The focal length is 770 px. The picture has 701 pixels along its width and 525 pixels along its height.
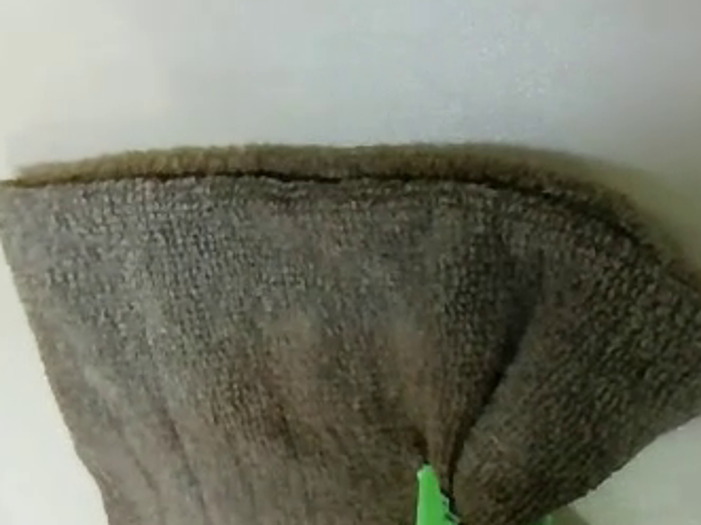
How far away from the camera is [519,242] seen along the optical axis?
0.124m

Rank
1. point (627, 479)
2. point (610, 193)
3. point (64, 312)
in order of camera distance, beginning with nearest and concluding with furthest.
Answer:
point (610, 193) < point (627, 479) < point (64, 312)

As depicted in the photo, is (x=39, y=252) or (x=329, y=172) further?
(x=39, y=252)

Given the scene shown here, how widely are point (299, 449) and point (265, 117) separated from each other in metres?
0.067

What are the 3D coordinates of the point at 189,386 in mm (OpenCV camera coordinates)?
(-34, 26, 158)

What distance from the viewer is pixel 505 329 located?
130mm

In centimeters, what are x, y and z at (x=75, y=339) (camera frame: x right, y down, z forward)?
(-6.1, 1.7, 16.5)

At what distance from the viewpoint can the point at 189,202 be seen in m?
0.143

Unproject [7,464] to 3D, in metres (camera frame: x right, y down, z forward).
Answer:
(-0.103, 0.060, 0.211)

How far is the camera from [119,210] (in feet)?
0.489

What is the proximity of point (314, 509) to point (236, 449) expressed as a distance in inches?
0.83

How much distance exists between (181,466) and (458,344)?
75mm

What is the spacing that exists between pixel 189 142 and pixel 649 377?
0.095 meters

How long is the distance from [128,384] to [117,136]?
0.054 metres

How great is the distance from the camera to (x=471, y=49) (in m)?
0.123

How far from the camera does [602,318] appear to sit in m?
0.122

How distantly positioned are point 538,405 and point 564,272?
0.023 metres

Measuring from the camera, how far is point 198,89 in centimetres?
14.2

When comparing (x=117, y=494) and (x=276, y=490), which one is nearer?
(x=276, y=490)

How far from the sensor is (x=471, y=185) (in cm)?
12.5

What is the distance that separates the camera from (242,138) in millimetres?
143

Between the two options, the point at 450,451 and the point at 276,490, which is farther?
the point at 276,490

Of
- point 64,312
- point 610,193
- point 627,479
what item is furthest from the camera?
point 64,312
